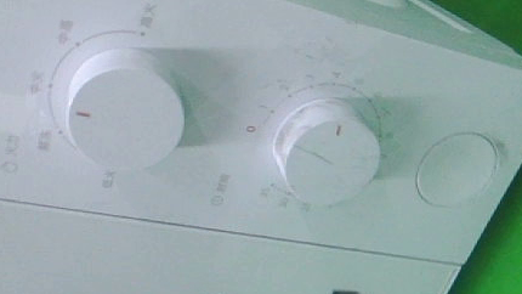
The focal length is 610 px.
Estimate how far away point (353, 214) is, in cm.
24.7
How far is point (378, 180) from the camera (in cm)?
24.1
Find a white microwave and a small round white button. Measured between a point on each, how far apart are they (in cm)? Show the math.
White microwave: pixel (158, 113), depth ~ 19.3 cm
Small round white button: pixel (457, 168), depth ~ 24.5 cm
Offset across the image ~ 11.2 cm
Depth offset = 24.5 - 19.3 = 5.2 cm
Total distance = sqrt(offset across the image**2 + depth offset**2) = sqrt(11.2**2 + 5.2**2) = 12.3 cm
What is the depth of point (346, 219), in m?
0.248
